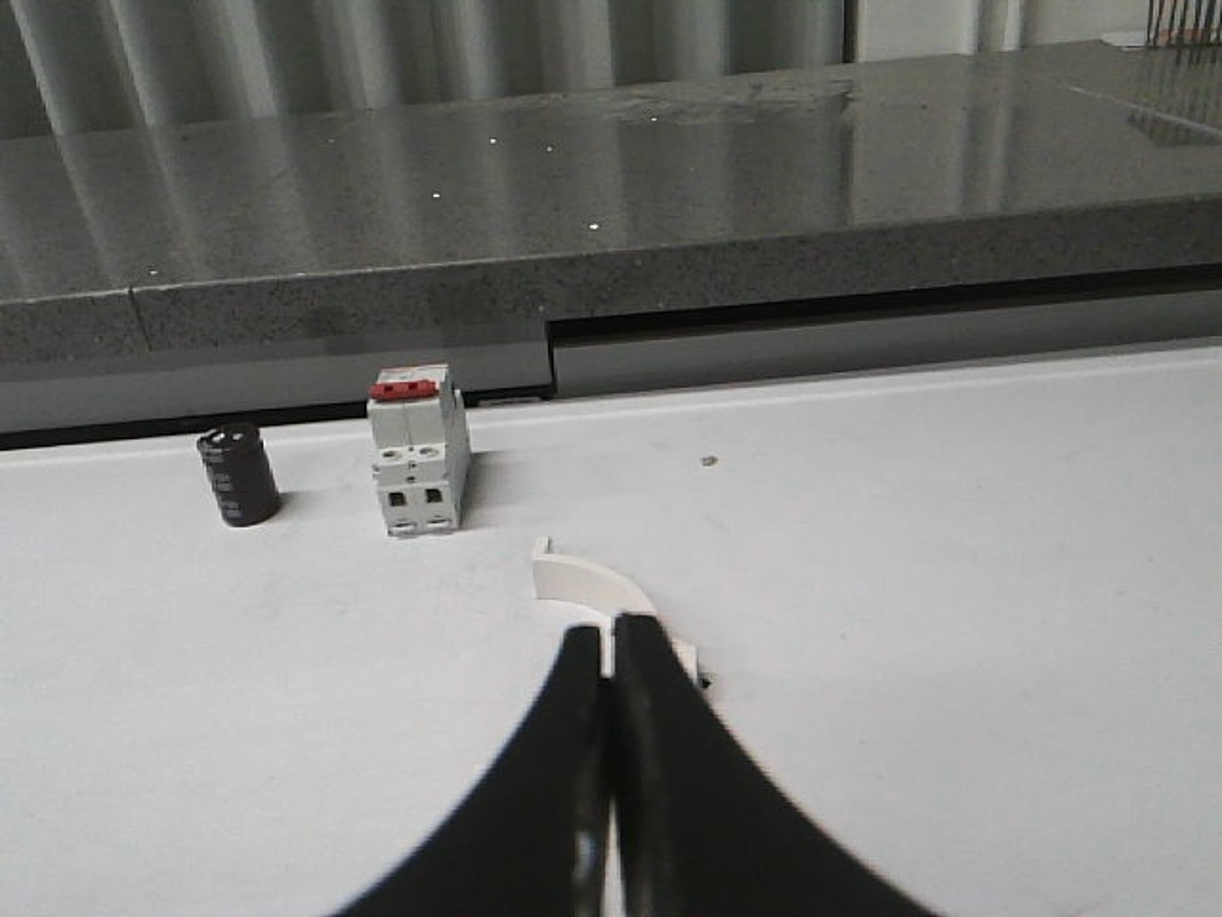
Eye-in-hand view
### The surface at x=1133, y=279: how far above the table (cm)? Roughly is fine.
4 cm

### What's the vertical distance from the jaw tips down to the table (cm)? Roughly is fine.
18 cm

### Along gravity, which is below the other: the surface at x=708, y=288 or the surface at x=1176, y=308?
the surface at x=1176, y=308

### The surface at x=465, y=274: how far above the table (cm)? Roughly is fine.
9 cm

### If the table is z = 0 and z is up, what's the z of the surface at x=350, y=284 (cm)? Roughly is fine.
9 cm

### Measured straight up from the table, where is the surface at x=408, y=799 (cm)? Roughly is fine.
0 cm

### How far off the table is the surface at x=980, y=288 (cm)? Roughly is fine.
4 cm

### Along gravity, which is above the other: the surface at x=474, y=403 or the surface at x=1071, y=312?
the surface at x=1071, y=312

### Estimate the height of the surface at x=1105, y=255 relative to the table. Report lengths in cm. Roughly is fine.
6 cm

